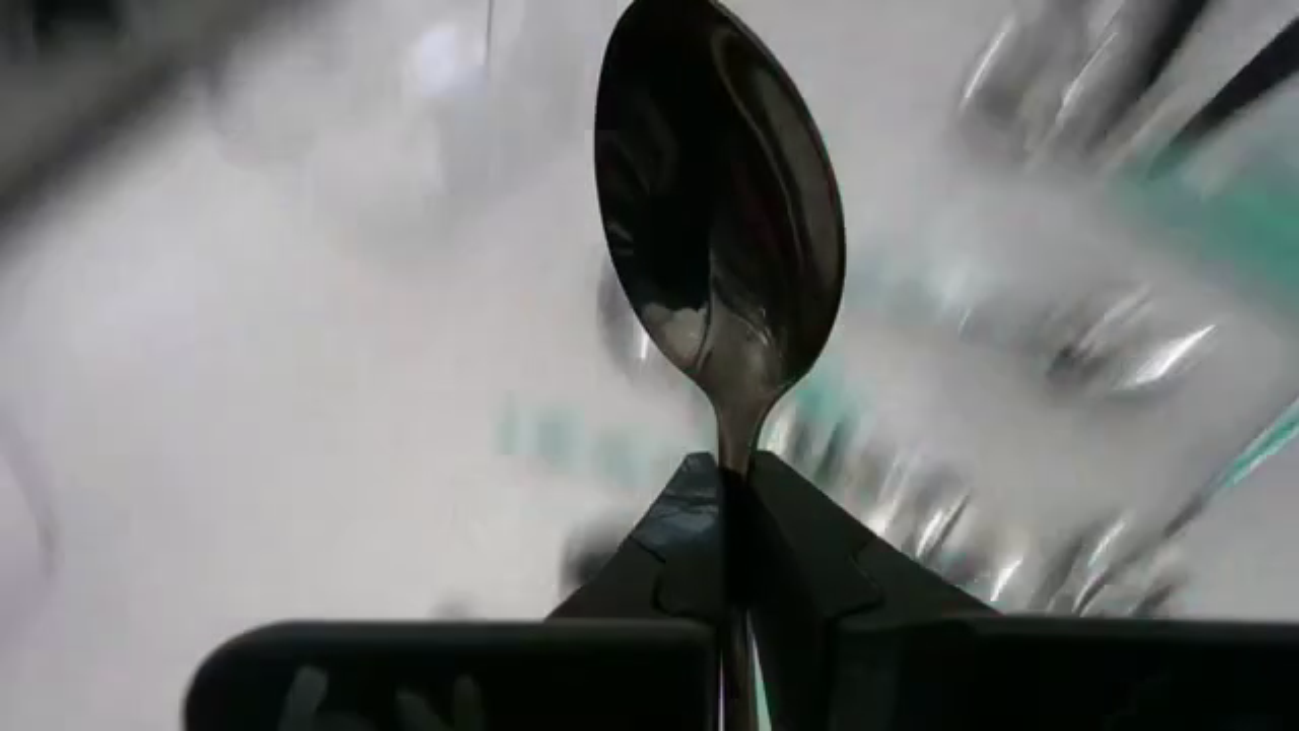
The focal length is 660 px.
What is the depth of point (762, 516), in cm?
8.0
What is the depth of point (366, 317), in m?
0.342
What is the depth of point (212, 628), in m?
0.294
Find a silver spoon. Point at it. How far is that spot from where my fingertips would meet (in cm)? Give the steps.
Where the fingertips would meet: at (716, 485), depth ≈ 11.0 cm
Silver spoon: at (715, 175), depth ≈ 8.9 cm
Forward = object depth − fingertip depth = 8.9 − 11.0 = -2.1 cm
Right of the fingertips ≈ -0.2 cm
Down from the fingertips ≈ -4.5 cm
Distance = √(forward² + right² + down²) = √((-2.1)² + (-0.2)² + (-4.5)²) = 5.0 cm
